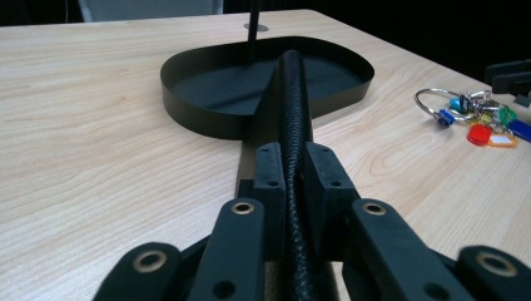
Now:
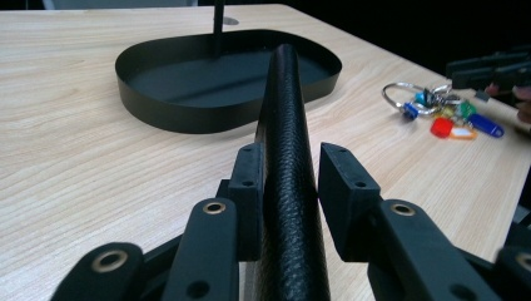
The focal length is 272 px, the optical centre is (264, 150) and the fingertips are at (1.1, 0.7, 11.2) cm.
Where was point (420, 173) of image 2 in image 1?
[457, 182]
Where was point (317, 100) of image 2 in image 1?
[350, 107]
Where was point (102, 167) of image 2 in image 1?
[151, 171]
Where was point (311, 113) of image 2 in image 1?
[344, 119]
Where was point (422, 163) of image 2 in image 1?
[459, 172]
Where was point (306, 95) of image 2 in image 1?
[338, 102]
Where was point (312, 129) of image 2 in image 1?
[346, 136]
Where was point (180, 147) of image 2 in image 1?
[222, 152]
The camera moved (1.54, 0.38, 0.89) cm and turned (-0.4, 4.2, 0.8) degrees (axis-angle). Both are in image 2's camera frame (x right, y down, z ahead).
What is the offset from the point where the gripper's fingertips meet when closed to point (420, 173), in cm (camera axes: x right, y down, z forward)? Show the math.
Match in image 1: (457, 182)
Lens distortion: small
With the camera's turn undone = (457, 182) rotated by (0.4, -4.2, -0.8) degrees = (429, 176)
Disparity in x = 429 − 420 = 9 px, too small to triangulate
Depth by eye ≈ 27.3 cm
Right of the camera ≈ 15.8 cm
Down from the camera ≈ 2.4 cm
Offset = (right, down, depth) − fingertips = (15.8, 2.4, 27.3) − (1.1, 0.7, 11.2) = (14.7, 1.7, 16.1) cm
If I closed now, would that point be between the fingertips? no
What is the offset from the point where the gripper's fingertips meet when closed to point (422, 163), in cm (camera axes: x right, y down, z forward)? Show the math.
Match in image 1: (459, 172)
Lens distortion: small
With the camera's turn undone = (459, 172) rotated by (0.4, -4.2, -0.8) degrees = (430, 167)
Disparity in x = 430 − 422 = 8 px, too small to triangulate
Depth by eye ≈ 28.6 cm
Right of the camera ≈ 16.8 cm
Down from the camera ≈ 1.4 cm
Offset = (right, down, depth) − fingertips = (16.8, 1.4, 28.6) − (1.1, 0.7, 11.2) = (15.7, 0.7, 17.4) cm
If I closed now, would that point be between the fingertips? no
